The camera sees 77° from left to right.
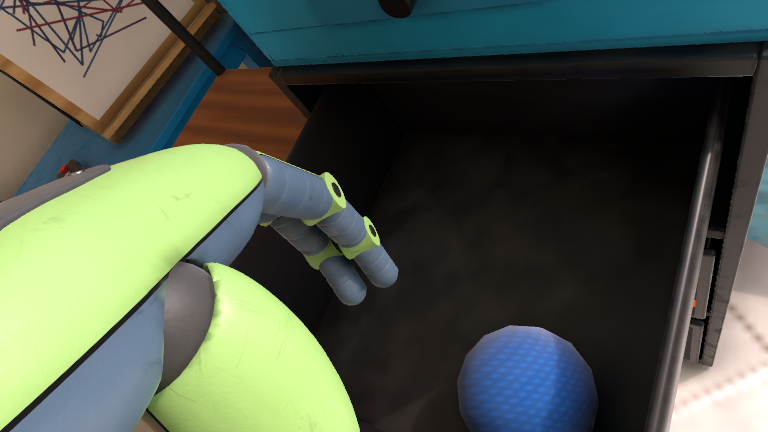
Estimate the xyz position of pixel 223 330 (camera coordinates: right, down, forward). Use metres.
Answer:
(-0.025, 0.018, 0.076)

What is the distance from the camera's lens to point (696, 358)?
66.5cm

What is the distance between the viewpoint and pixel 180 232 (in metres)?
0.08

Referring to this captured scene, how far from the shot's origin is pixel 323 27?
1.209ft

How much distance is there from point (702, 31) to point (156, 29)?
37.62 inches

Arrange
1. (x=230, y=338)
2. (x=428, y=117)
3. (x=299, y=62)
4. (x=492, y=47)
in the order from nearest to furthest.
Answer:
(x=230, y=338), (x=492, y=47), (x=299, y=62), (x=428, y=117)

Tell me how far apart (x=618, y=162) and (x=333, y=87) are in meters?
0.28

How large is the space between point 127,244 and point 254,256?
0.37m

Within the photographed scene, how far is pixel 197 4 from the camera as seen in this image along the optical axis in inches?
38.33

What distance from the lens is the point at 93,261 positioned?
64 millimetres

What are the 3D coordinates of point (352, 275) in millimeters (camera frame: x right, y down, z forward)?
(-14, 27, 219)

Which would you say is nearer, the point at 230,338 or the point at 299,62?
the point at 230,338

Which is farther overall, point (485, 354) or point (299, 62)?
point (299, 62)

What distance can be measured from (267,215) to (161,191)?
94 millimetres

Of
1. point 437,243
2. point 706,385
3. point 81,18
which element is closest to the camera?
point 437,243

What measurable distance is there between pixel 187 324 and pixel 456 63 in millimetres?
302

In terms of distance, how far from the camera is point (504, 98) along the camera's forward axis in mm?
461

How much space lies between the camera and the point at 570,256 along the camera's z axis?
1.393 feet

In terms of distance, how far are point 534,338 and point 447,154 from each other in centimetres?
26.3

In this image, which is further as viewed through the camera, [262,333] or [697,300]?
[697,300]

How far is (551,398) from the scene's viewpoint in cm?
31.0

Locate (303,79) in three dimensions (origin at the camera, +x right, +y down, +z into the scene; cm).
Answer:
(-7.2, -12.2, 42.8)

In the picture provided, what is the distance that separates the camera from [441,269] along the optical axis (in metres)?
0.48
